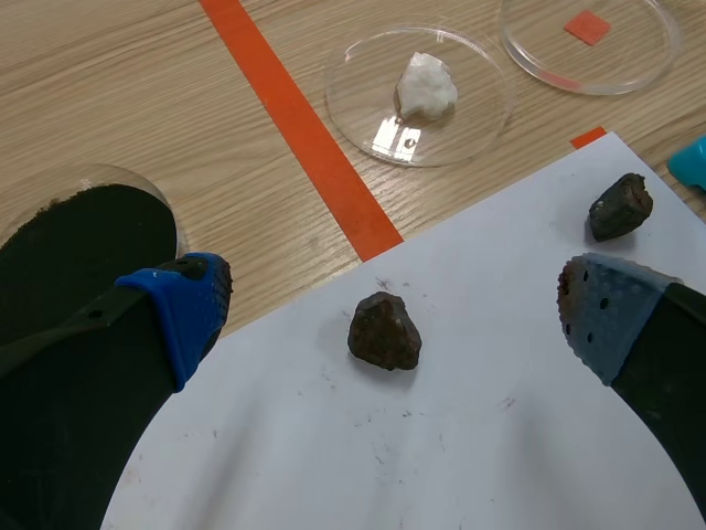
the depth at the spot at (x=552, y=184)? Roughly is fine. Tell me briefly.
Maybe 19 cm.
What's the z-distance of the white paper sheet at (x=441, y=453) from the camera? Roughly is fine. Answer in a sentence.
That's 15 cm.
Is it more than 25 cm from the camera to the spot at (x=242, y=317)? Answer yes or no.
No.
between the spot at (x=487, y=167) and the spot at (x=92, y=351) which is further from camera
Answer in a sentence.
The spot at (x=487, y=167) is farther.
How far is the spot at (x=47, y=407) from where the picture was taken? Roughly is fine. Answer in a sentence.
It's 6 cm away.
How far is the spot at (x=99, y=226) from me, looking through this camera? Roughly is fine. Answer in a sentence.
It's roughly 18 cm from the lens.
